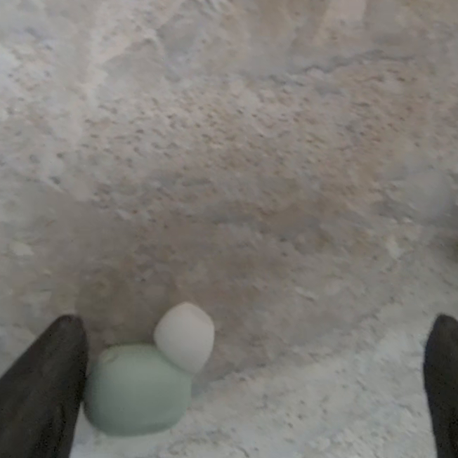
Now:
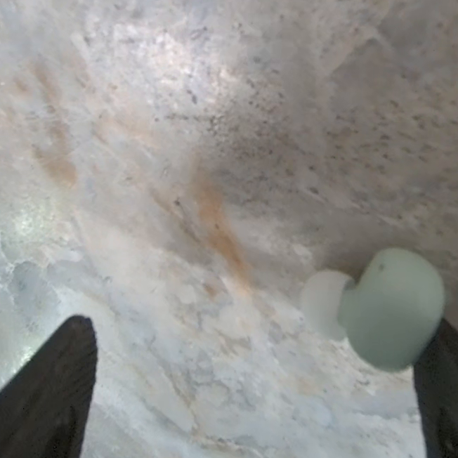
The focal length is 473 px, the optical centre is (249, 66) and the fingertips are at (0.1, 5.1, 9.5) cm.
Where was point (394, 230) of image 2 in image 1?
[127, 225]
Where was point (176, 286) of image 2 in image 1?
out of view
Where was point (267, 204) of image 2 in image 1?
out of view
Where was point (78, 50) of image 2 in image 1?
out of view
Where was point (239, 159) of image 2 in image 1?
out of view
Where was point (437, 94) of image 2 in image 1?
[190, 98]
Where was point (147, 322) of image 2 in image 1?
out of view
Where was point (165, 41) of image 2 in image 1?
out of view
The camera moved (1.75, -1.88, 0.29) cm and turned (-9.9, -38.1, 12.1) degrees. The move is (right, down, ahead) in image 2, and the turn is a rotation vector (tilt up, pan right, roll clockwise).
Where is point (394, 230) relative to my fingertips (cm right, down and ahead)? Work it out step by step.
Same point in image 1: (127, 225)
Lens distortion: small
Without the rotation = (127, 225) rotated by (9.9, 38.1, -12.1) degrees = (483, 132)
Parallax in y = 132 - 230 = -98 px
Pixels from centre = 132 - 66 = 66 px
Depth = (focal length * move down - pixels from centre * move ahead) / parallax = (473 * (-1.88) - 66 * 0.29) / (-98) = (-889.24 - 19.14) / (-98) = -908.38 / (-98) = 9.3 cm
Right of the camera ~ 2.8 cm
Down from the camera ~ 3.0 cm
Offset = (right, down, depth) - fingertips = (2.8, 3.0, 9.3) - (0.1, 5.1, 9.5) = (2.7, -2.1, -0.2) cm
Between the fingers? no
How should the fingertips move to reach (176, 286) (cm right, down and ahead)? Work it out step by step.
Same point in image 1: out of view, so can't triangulate
Depth ~ 11.6 cm
Right of the camera ~ -1.8 cm
Down from the camera ~ 5.0 cm
Offset = (right, down, depth) - fingertips = (-1.8, 5.0, 11.6) - (0.1, 5.1, 9.5) = (-1.9, -0.1, 2.1) cm
Between the fingers? no
